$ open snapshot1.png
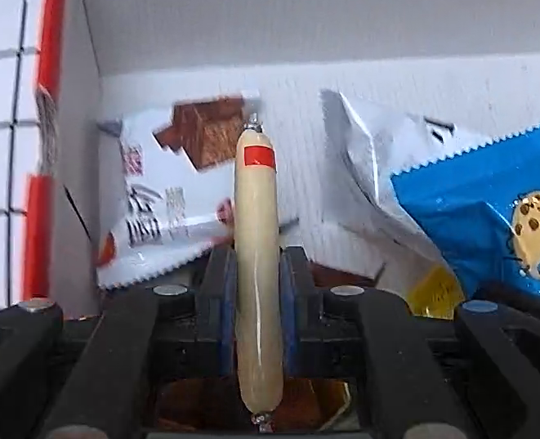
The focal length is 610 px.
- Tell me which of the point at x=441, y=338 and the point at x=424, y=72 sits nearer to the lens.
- the point at x=441, y=338
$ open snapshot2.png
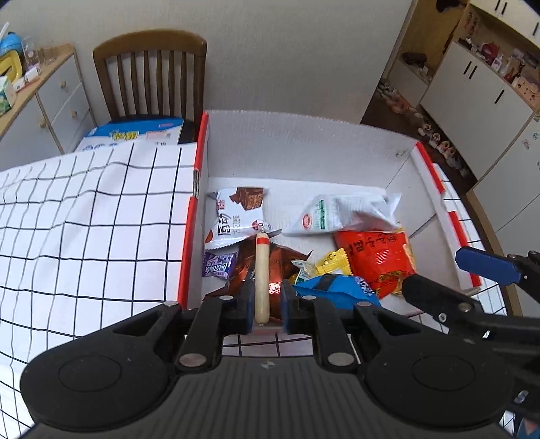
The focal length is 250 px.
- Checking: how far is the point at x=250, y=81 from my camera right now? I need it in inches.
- 35.6 in
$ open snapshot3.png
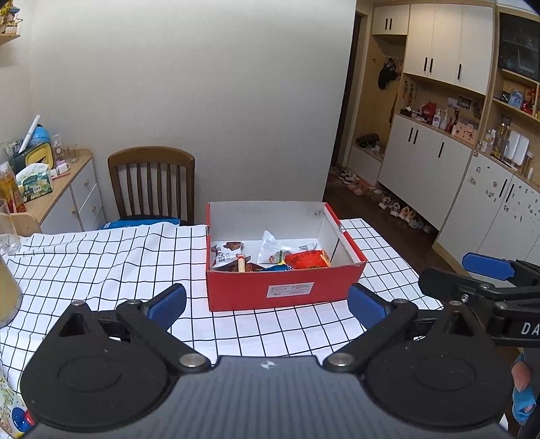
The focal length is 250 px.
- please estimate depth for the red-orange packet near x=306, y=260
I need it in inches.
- 19.3 in
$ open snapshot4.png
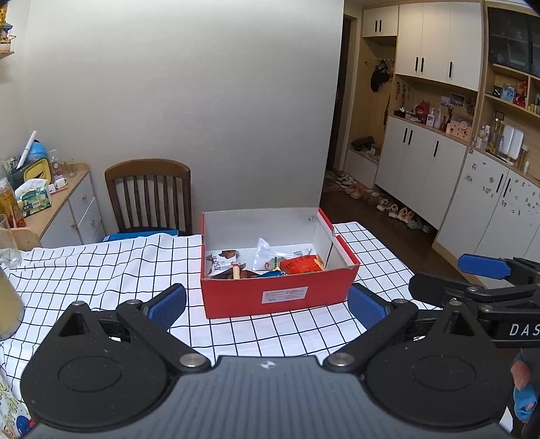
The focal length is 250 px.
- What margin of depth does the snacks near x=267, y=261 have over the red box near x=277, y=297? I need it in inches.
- 4.6 in
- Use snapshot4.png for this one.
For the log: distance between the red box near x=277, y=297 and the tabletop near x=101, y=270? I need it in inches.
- 16.2 in
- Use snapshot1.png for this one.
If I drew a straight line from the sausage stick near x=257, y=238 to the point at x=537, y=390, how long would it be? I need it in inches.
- 3.5 in
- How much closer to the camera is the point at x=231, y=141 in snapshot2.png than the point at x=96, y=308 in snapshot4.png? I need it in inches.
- 4.8 in
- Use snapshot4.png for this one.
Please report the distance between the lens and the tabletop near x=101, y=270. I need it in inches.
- 19.5 in
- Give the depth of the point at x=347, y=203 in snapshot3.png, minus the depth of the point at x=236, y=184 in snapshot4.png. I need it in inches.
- 46.3 in
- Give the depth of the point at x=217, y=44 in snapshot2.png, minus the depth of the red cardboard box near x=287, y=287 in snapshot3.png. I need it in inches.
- 12.4 in
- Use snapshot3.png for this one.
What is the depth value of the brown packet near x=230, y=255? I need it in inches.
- 19.6 in
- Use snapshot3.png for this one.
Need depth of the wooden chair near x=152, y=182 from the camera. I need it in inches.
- 45.2 in
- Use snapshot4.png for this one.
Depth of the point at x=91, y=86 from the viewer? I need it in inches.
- 31.6 in
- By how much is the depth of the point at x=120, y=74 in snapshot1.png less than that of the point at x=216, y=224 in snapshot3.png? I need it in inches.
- 10.6 in
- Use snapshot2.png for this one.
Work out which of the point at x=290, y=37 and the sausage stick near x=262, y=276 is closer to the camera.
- the sausage stick near x=262, y=276
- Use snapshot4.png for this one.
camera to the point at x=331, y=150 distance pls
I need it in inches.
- 124.5 in
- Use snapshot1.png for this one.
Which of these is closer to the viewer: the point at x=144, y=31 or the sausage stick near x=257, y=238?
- the sausage stick near x=257, y=238
